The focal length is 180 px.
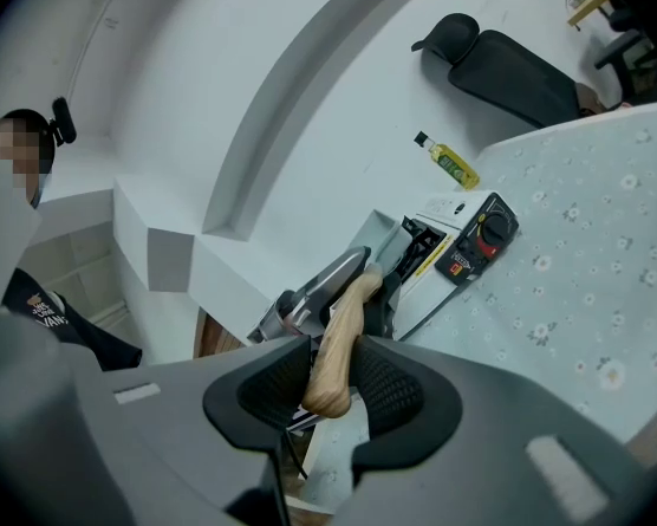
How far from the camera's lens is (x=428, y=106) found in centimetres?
43.7

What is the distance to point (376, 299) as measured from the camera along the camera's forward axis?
0.545 ft

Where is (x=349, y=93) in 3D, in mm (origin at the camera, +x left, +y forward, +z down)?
(-70, 485, -603)

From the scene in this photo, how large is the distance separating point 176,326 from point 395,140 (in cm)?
184.8

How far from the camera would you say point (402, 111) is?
46.8cm

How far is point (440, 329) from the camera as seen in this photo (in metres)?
0.235

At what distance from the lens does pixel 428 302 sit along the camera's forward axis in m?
0.249

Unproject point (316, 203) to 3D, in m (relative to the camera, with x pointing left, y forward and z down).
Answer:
(0.048, 0.665, -0.227)

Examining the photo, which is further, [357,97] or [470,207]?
[357,97]

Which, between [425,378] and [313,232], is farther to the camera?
[313,232]

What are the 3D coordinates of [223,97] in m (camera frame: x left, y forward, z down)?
(0.384, 0.441, -0.586)

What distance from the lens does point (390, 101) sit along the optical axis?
463 mm

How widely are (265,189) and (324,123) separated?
0.353m

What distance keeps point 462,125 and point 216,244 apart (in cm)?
105.2

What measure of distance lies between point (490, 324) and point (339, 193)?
1.942 ft

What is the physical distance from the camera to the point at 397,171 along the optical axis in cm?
55.1

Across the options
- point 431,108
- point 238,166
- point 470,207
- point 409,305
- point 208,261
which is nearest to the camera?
point 470,207

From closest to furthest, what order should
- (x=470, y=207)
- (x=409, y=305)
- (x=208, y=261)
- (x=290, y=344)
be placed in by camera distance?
(x=290, y=344) < (x=470, y=207) < (x=409, y=305) < (x=208, y=261)

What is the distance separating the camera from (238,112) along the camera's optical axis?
455 millimetres

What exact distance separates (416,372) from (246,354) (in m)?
0.079

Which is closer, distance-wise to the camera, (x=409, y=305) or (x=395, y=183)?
(x=409, y=305)

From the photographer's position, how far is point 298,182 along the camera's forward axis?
651mm

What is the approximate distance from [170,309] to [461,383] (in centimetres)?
165.0
